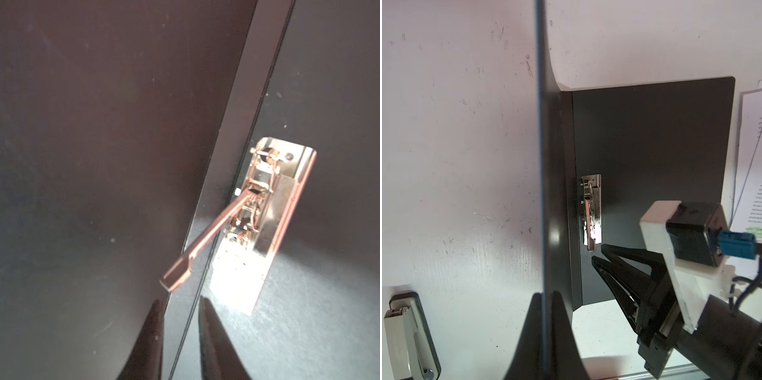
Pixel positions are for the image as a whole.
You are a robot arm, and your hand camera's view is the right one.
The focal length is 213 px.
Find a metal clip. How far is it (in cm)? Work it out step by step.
Location: (592, 210)
Opposite edges: (590, 175), (591, 250)
Apparent size = √((591 - 590)² + (250 - 175)²) = 75 px
True size ≈ 10.8 cm
Distance from the camera = focal length · true size / apparent size = 213 · 10.8 / 75 = 30.7 cm
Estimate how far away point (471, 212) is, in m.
0.286
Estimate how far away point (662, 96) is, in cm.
28.4
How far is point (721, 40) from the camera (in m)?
0.279
